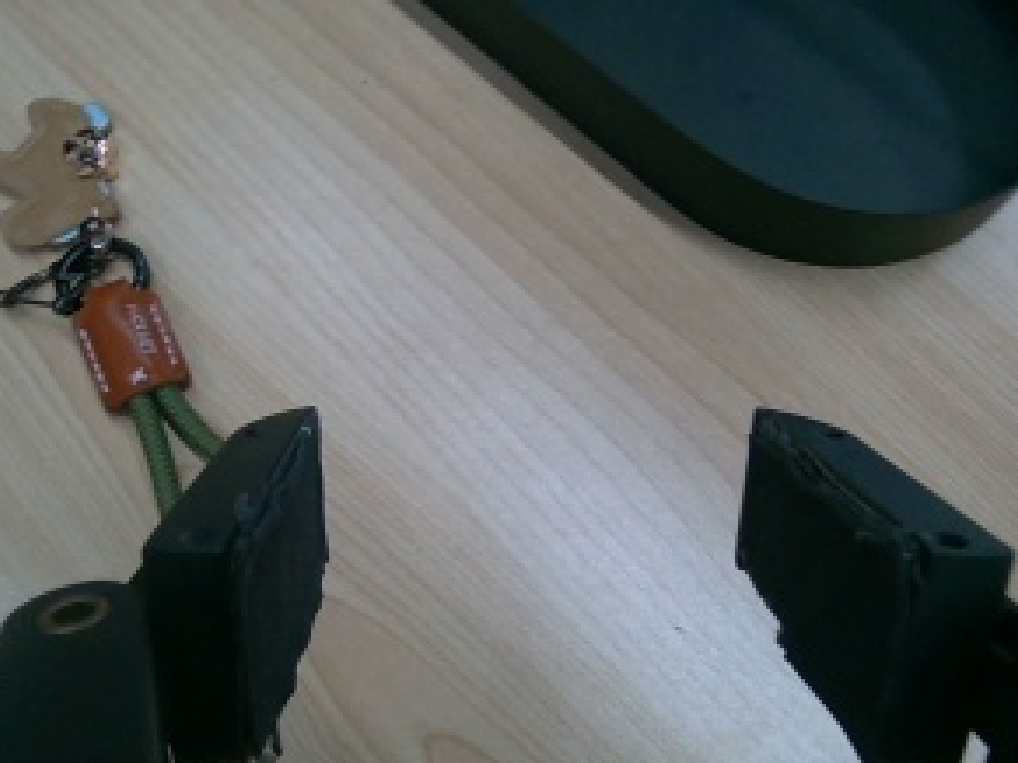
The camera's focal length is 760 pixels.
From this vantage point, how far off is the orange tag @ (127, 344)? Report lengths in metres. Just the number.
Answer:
0.21
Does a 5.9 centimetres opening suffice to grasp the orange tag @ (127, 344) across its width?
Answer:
Yes
